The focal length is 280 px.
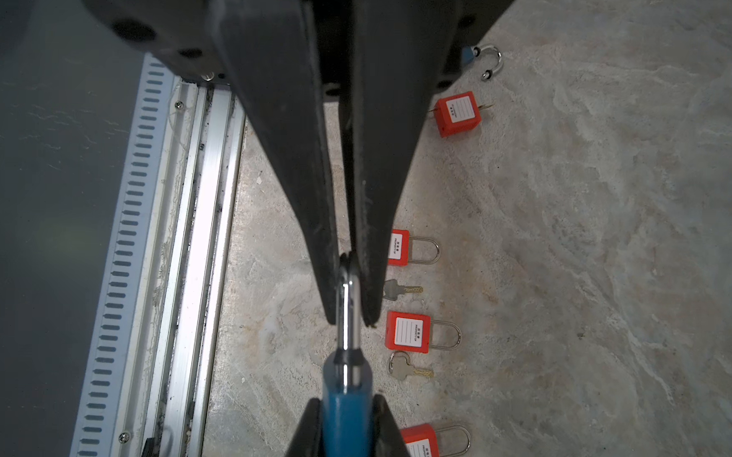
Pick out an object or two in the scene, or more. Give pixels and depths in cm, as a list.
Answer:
- marbled grey tabletop (582, 265): 38.3 cm
- half-hidden blue padlock (499, 58): 42.0 cm

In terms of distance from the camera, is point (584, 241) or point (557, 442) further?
point (584, 241)

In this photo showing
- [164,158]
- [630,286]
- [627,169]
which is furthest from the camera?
[627,169]

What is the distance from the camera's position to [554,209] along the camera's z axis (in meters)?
0.39

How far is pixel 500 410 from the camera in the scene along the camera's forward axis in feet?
1.09

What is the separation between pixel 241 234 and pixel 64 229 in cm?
19.7

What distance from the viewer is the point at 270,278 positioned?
320 millimetres

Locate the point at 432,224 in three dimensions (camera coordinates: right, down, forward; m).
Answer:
(0.080, -0.002, 0.363)

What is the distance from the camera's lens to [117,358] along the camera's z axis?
10.76 inches

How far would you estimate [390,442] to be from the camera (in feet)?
0.21

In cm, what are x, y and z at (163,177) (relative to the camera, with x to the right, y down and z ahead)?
(-24.1, -5.6, 31.9)

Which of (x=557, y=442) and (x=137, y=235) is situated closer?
(x=137, y=235)

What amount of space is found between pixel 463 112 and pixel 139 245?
1.355 feet

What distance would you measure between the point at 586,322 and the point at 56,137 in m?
0.67

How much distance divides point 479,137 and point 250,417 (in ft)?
1.39

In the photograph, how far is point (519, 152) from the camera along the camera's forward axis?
401 millimetres

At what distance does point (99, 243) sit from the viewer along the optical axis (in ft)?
0.96

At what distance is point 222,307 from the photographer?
1.002 feet
